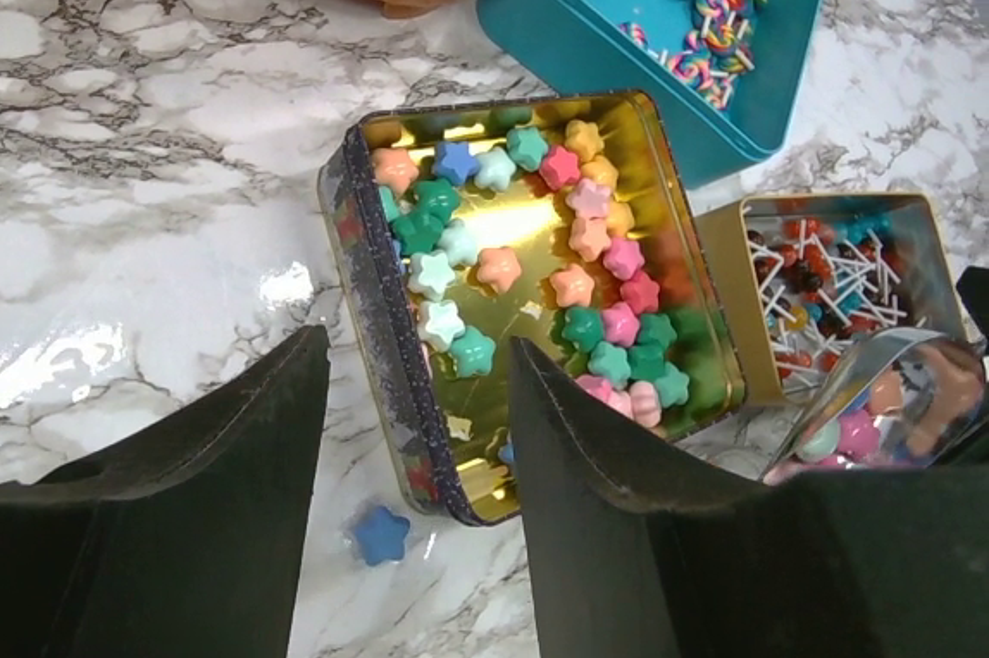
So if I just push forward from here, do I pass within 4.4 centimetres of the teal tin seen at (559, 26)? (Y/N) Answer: N
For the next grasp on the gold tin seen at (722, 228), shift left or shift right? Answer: right
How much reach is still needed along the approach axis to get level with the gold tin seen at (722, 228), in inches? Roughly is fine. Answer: 7 inches
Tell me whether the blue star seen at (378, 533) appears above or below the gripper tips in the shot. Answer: below
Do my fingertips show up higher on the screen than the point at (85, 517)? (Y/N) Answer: Y
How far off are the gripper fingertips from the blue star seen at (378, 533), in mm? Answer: 161 millimetres
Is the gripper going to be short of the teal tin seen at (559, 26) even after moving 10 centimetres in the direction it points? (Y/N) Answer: Y
